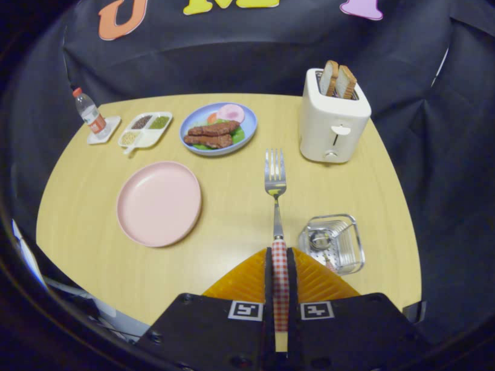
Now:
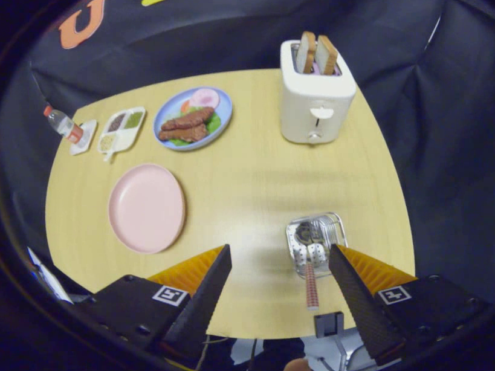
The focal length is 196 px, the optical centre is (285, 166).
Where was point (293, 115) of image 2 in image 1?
[314, 133]
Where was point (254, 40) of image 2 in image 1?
[280, 67]
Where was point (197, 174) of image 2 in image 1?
[217, 179]
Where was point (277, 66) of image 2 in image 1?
[300, 91]
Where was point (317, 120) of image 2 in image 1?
[335, 138]
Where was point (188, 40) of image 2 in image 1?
[221, 58]
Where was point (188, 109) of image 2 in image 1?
[215, 120]
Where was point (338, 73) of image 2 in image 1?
[356, 98]
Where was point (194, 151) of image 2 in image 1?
[217, 158]
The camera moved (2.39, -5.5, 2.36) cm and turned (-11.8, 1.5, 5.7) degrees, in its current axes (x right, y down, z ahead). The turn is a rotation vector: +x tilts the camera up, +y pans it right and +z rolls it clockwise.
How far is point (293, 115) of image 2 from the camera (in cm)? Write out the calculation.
Same point in image 1: (314, 133)
Lens distortion: too large to triangulate
Estimated depth: about 33.3 cm
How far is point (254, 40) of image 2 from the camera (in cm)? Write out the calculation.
Same point in image 1: (280, 67)
Lens distortion: too large to triangulate
Estimated depth: about 51.7 cm
